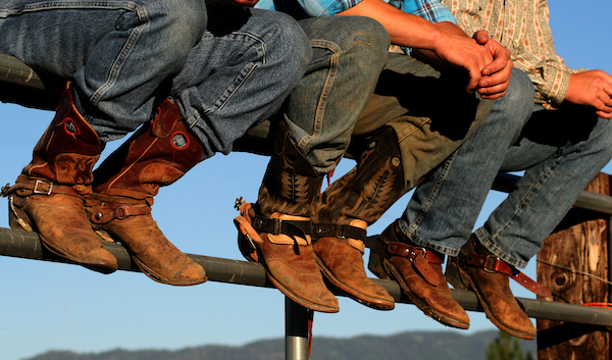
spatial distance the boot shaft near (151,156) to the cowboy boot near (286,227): 0.33 m.
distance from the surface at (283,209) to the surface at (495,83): 0.52 m.
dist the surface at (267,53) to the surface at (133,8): 0.27 m.
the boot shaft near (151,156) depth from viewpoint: 1.86 m.
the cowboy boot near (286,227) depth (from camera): 2.01 m.
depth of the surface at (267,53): 1.84 m.
